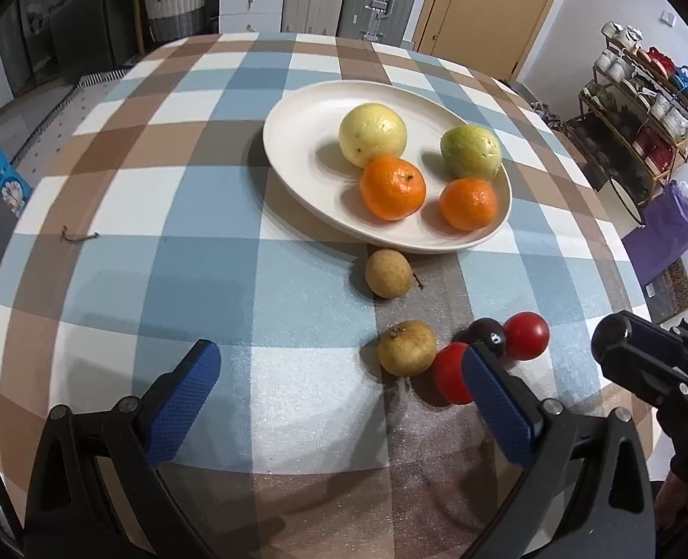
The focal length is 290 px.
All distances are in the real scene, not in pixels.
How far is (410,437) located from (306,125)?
233 millimetres

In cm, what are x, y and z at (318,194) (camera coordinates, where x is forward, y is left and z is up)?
(18.6, 1.7, 5.6)

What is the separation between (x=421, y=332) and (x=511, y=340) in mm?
63

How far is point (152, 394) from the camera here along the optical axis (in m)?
0.07

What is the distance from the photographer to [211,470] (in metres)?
0.11

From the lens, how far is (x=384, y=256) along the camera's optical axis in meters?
0.15

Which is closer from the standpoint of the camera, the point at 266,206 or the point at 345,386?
the point at 345,386

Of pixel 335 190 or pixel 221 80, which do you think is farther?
pixel 221 80

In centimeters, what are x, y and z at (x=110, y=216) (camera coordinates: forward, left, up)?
(15.4, 16.6, 4.1)

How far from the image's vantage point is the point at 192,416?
0.08 meters

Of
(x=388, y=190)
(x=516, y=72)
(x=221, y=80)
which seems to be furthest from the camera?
(x=516, y=72)

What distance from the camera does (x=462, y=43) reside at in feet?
5.52

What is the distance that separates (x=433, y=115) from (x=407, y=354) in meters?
0.24

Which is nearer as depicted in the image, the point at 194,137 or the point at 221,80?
the point at 194,137

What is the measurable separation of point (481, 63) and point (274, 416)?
9.492 ft

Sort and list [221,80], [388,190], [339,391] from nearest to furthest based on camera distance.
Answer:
[339,391] → [388,190] → [221,80]

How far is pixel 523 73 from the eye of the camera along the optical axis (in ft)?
6.04

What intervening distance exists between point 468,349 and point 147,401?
0.371 feet

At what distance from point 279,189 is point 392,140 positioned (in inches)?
3.25

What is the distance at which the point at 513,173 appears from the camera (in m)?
0.26

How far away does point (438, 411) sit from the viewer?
0.459 feet

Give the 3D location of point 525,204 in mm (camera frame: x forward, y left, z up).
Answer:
(240, -180, 71)

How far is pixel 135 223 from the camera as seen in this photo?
0.511ft
